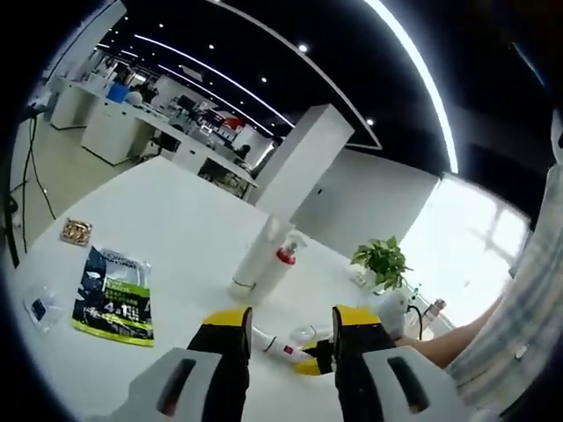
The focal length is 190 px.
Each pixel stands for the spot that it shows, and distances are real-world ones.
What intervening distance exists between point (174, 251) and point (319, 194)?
3.56m

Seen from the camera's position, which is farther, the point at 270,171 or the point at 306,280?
the point at 270,171

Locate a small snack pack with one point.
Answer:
(76, 231)

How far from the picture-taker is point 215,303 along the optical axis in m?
0.29

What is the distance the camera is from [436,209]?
78.72 inches

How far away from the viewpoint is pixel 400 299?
207mm

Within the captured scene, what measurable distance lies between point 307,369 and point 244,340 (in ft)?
0.71

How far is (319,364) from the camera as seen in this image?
0.21 meters

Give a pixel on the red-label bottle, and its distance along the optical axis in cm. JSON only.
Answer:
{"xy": [274, 345], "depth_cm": 25.3}

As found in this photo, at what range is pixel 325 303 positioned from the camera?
55.8cm

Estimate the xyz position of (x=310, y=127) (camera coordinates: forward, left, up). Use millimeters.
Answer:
(2602, -313, 1469)

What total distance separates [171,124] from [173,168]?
267.1cm

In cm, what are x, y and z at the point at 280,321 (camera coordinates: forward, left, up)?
(35.2, 2.0, -20.7)

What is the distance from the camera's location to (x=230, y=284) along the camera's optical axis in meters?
0.35

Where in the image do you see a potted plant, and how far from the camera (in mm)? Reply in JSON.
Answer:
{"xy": [380, 259], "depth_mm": 979}

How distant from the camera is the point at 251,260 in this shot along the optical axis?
0.33m

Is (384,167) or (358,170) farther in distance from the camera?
(358,170)

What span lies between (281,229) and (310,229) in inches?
126.78

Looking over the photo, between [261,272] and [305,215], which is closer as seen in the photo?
[261,272]

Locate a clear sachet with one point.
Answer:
(40, 309)

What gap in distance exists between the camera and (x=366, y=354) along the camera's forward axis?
0.06m
